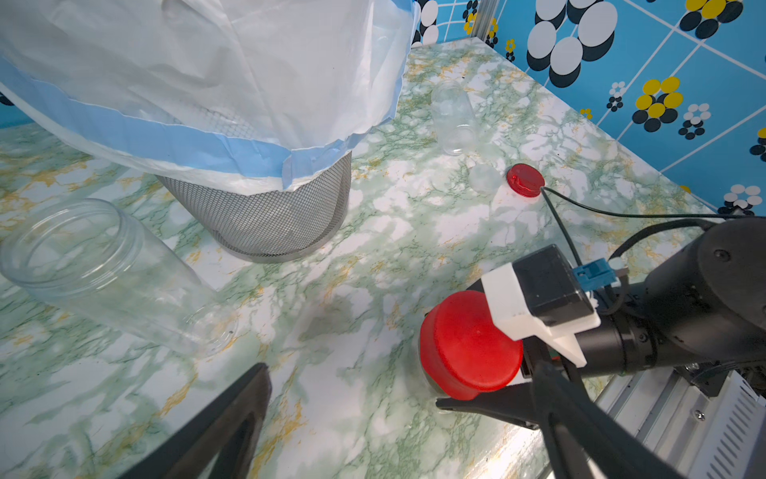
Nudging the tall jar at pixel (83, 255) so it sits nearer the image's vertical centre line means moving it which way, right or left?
Right.

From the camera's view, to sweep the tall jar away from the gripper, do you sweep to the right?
No.

